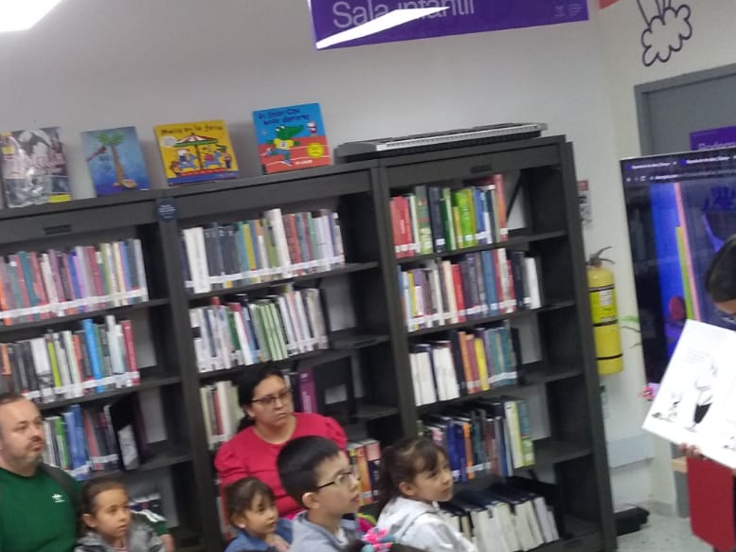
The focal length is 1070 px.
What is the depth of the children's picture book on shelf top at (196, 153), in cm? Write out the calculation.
Edges: (160, 159), (234, 149)
Real size ≈ 33.2 cm
Size in the image = √((234 − 160)² + (159 − 149)²) = 75 px
Distance = focal length × real size ÷ size in the image = 1070 × 33.2 ÷ 75 = 473.7 cm
